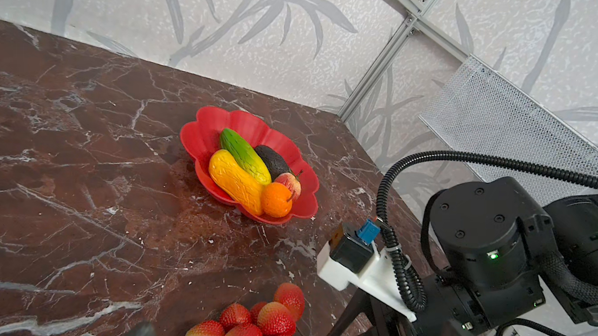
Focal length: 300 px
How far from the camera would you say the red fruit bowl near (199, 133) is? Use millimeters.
about 495 mm
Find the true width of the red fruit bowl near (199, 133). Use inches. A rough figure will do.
about 10 in
